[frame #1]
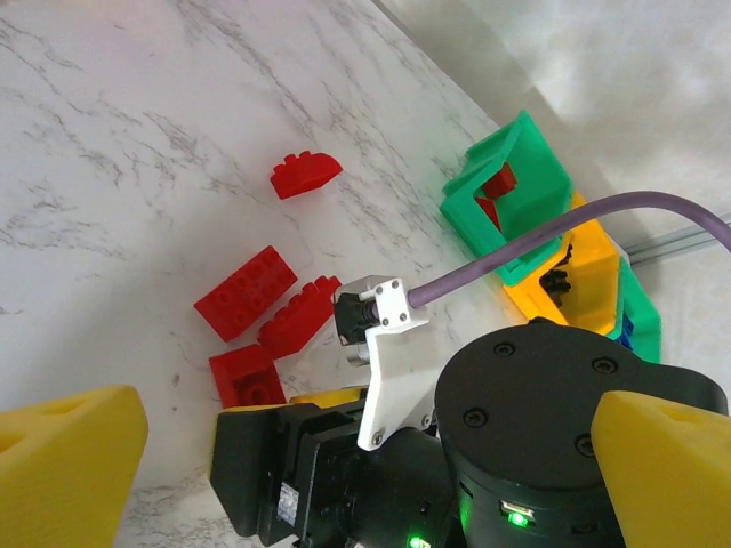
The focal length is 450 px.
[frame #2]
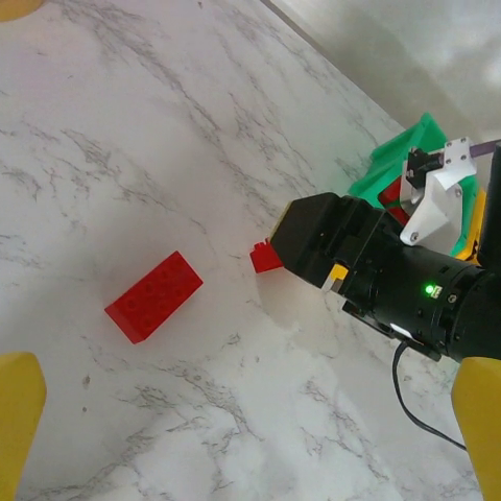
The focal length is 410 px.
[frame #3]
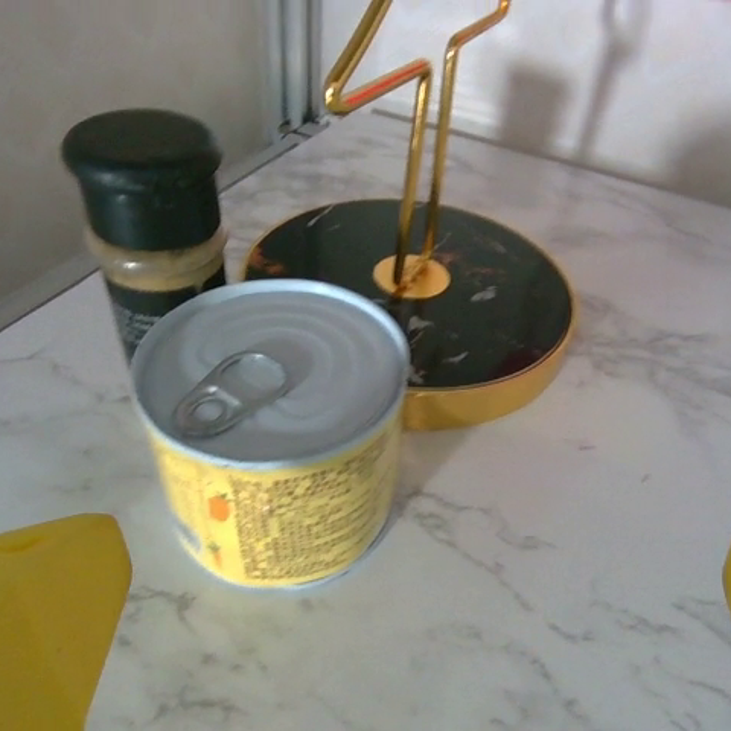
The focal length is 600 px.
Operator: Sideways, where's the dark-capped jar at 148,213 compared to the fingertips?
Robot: 7.6 cm to the left.
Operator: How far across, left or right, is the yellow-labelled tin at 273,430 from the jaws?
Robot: 3.9 cm to the left.
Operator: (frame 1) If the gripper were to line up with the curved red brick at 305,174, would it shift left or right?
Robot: Left.
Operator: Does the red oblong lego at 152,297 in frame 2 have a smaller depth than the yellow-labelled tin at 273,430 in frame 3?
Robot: No.
